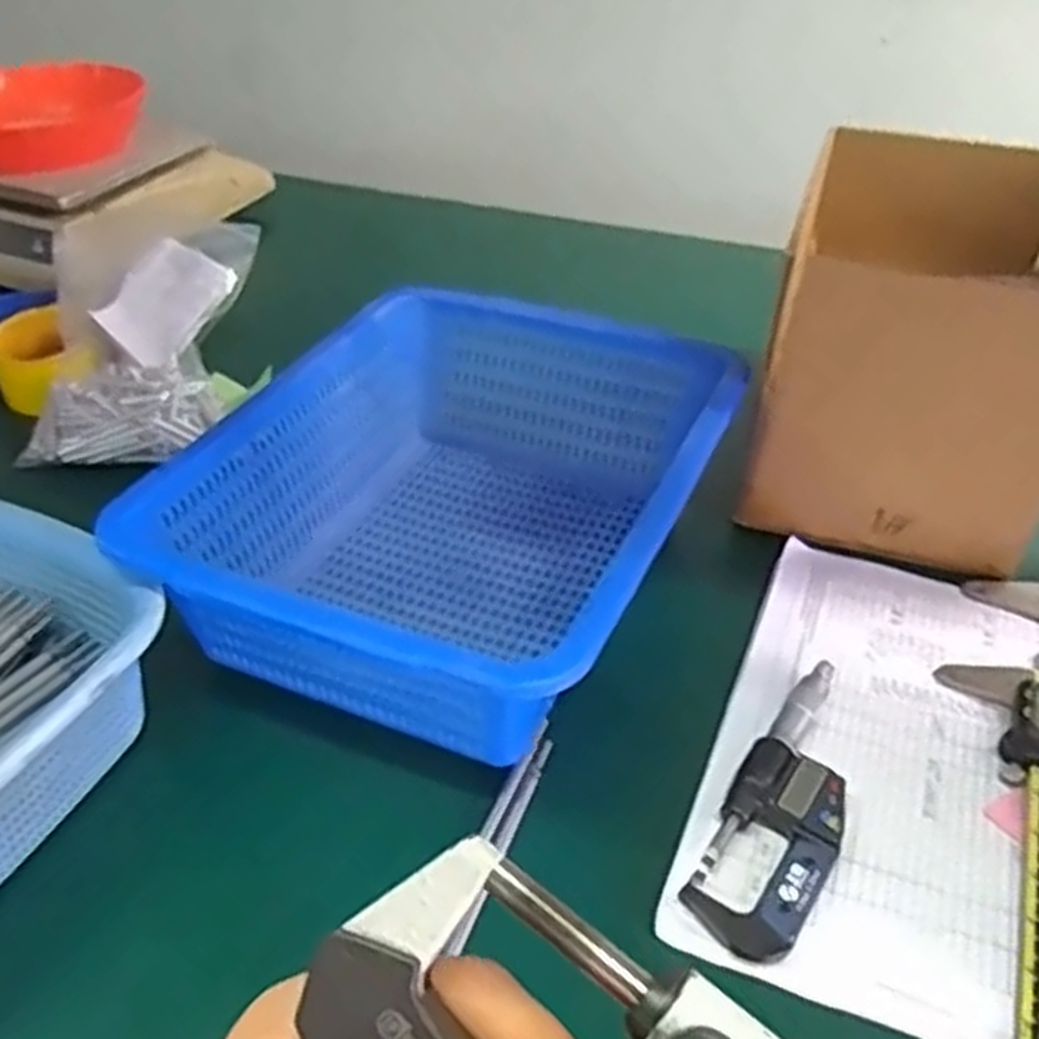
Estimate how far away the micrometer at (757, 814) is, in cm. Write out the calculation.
Edges: (832, 668), (703, 927)
Actual span ≈ 14.3 cm
Span in the image = √((832 − 703)² + (927 − 668)²) = 289 px
Focal length ≈ 1010 px
Distance from the camera = focal length × actual span ÷ span in the image = 1010 × 14.3 ÷ 289 = 50.0 cm
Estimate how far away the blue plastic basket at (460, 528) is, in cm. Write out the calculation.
Edges: (518, 301), (291, 693)
Actual span ≈ 28.3 cm
Span in the image = √((518 − 291)² + (693 − 301)²) = 453 px
Distance from the camera = focal length × actual span ÷ span in the image = 1010 × 28.3 ÷ 453 = 63.1 cm
